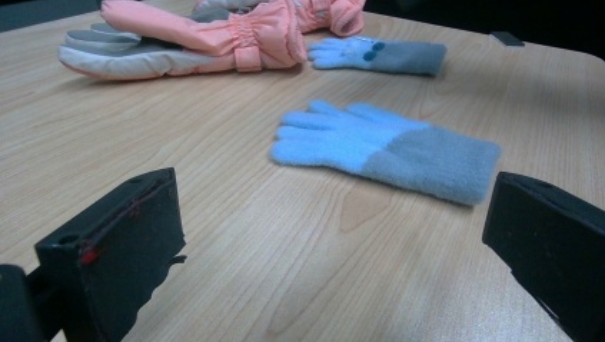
Euclidean the light-blue knitted glove seen at (386,149)–the pink padded gloves seen at (215,37) ... 17.7 centimeters
the pink padded gloves seen at (215,37) or the spot at pixel (338,175) in front ... the spot at pixel (338,175)
the light-blue knitted glove seen at (386,149) camera depth ... 18.8 centimeters
